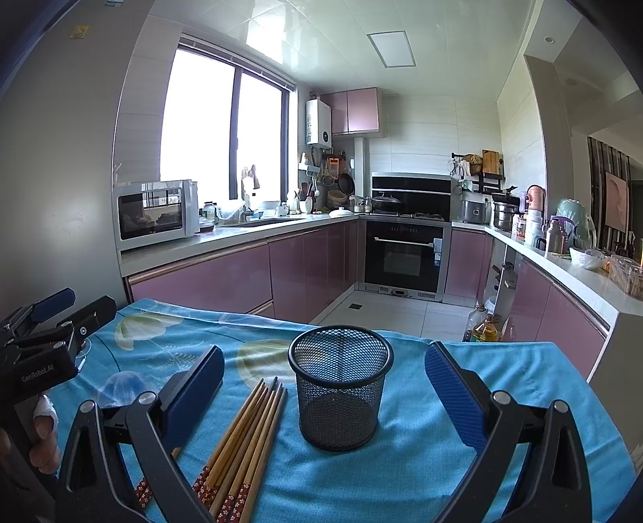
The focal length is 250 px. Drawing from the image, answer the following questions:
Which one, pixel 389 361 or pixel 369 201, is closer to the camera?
pixel 389 361

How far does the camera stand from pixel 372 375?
17.2cm

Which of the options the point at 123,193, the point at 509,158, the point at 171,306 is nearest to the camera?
the point at 171,306

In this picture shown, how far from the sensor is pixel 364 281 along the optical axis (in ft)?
8.466

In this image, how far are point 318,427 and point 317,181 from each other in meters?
2.677

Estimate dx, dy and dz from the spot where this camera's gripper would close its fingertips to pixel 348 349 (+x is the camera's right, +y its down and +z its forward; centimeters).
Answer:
(2.4, 3.2, 10.5)

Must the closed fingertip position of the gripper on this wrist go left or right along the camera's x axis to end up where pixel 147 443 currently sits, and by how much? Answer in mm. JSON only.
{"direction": "left", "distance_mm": 49}

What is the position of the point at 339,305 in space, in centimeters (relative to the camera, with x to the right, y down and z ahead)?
(15.3, 24.3, 226.2)

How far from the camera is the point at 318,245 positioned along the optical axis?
1739 millimetres

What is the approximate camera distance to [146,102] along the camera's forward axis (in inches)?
32.84

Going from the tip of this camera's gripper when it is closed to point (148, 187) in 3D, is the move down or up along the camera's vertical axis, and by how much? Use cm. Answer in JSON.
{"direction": "up", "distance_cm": 39.1}

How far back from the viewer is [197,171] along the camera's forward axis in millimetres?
1442

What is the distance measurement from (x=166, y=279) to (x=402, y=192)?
96.71 inches

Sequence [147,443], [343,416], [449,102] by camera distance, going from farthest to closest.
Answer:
[449,102] > [343,416] > [147,443]

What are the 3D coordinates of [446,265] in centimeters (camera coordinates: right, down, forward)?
(116.4, -12.6, 213.0)

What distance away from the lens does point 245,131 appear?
5.857 feet

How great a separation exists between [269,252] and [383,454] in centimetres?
114.4

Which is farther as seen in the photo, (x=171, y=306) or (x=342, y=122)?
(x=342, y=122)

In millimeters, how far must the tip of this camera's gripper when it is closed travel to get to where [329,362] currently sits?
113

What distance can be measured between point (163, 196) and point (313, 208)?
6.148 ft

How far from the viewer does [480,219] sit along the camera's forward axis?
200.0 cm

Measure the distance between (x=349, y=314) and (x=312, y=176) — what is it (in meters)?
1.470

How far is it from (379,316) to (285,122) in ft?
7.059

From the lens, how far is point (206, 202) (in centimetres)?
149.6

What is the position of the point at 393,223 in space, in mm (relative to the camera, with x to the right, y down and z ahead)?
(677, -537, 2263)

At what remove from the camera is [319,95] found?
2241mm
